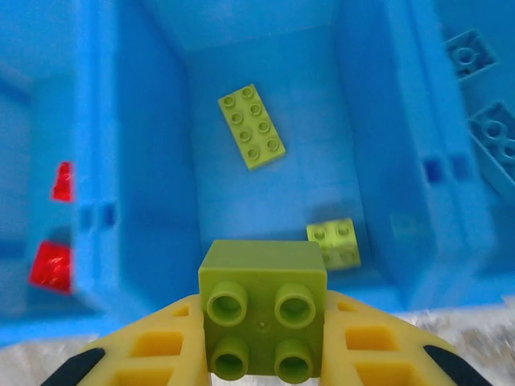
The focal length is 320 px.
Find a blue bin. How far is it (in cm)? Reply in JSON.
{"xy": [372, 129], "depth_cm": 18.5}
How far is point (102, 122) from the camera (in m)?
0.150
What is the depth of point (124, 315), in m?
0.160
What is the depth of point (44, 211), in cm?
26.7
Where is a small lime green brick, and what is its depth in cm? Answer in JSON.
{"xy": [335, 236], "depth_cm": 21.3}
